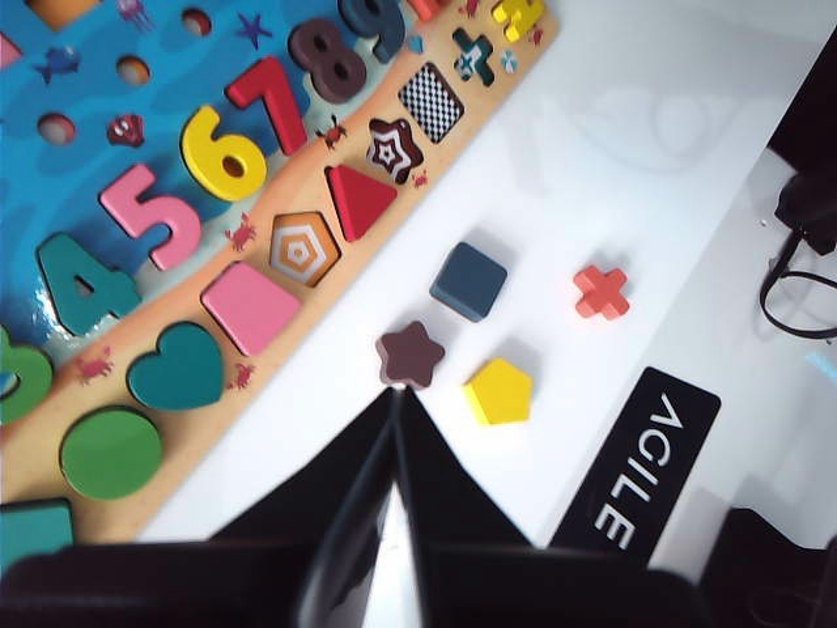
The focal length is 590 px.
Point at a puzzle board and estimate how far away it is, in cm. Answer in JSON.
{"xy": [230, 293], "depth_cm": 25.4}
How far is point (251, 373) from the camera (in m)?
0.27
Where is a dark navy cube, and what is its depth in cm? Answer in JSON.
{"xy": [468, 281], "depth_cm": 31.0}
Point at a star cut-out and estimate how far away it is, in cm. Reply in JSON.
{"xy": [408, 352], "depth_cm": 29.1}
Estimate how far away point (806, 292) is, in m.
0.47
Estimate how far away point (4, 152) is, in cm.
21.8
